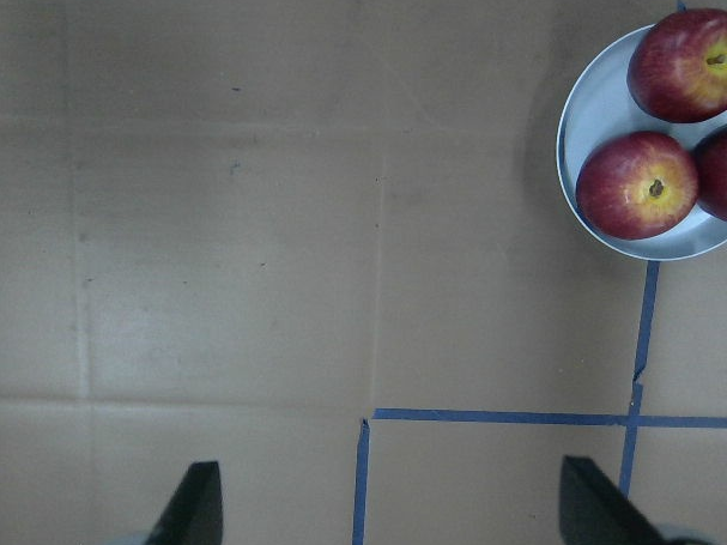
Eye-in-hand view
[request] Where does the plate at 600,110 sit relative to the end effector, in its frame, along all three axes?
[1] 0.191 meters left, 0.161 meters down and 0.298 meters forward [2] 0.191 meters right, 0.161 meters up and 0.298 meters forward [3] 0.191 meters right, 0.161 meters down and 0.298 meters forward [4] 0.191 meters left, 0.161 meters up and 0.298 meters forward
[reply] [2]
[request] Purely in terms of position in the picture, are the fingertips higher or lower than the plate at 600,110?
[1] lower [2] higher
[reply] [1]
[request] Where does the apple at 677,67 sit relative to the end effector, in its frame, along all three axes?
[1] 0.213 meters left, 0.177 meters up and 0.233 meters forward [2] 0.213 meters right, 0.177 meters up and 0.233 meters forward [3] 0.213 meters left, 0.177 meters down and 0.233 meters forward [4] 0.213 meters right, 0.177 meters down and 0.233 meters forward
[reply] [2]
